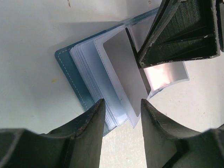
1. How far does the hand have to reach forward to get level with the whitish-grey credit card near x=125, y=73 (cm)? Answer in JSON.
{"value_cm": 2.9}
